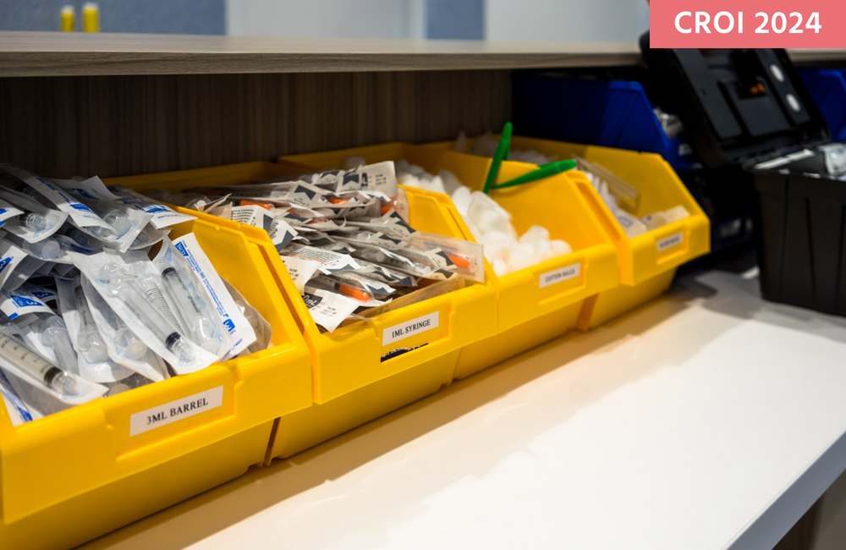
- What's the grasp width for the clear plastic wrapper at 140,312?
- Approximately 4.1 cm
- Which one is less deep in the scene, the blue plastic crate at 594,115 or the clear plastic wrapper at 140,312?
- The clear plastic wrapper
- Estimate the distance between the camera and the yellow plastic bin at 363,340.
- Approximately 79.0 cm
- The small white label card at 175,410: how long?
- Approximately 6.9 cm
